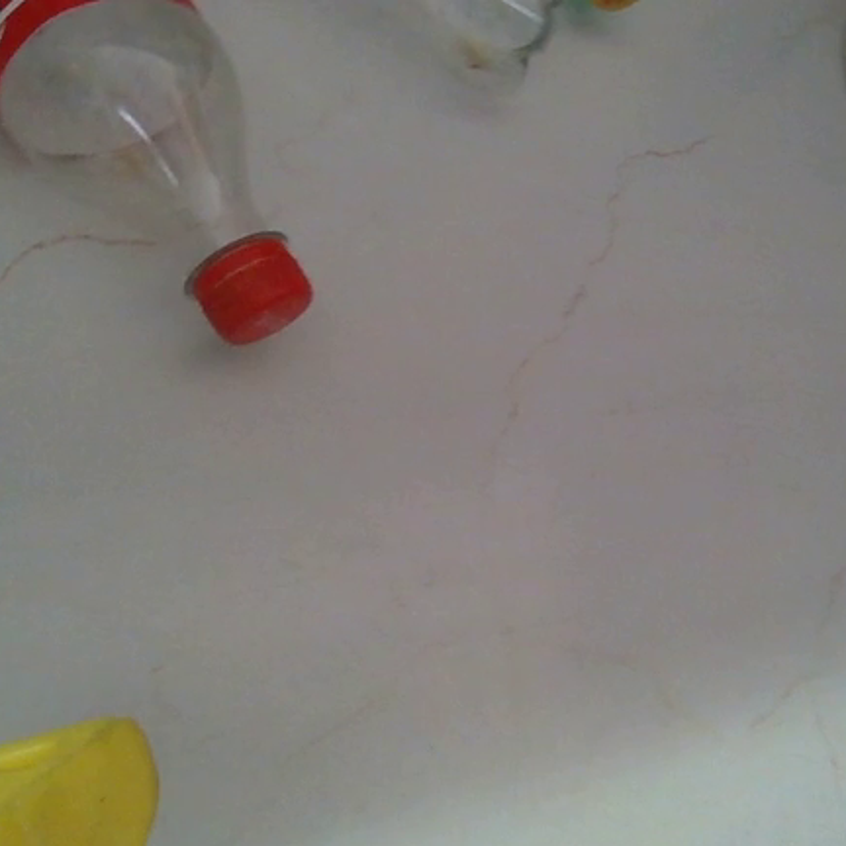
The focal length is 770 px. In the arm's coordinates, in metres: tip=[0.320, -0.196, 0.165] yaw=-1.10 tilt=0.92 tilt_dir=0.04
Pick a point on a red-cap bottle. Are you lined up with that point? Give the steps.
Red-cap bottle: at (134, 118)
Going straight down, the gripper lands at: (290, 758)
Error right in the image ≈ -0.065 m
Error up in the image ≈ 0.157 m
Image right, in the arm's axes = (cos(yaw), sin(yaw)) = (cos(-1.10), sin(-1.10)) = (0.454, -0.891)
Image up, in the arm's axes = (-sin(yaw), cos(yaw)) = (0.891, 0.454)
Move = error right * image right + error up * image up = -0.065 * (0.454, -0.891) + 0.157 * (0.891, 0.454) = (0.110, 0.129) m
Goal = tip + move = (0.320, -0.196) + (0.110, 0.129) = (0.430, -0.067) m
Distance to move = sqrt(0.110^2 + 0.129^2) = 0.170 m
Lined up (within 0.02 m)? 0.170 >= 0.02, so no
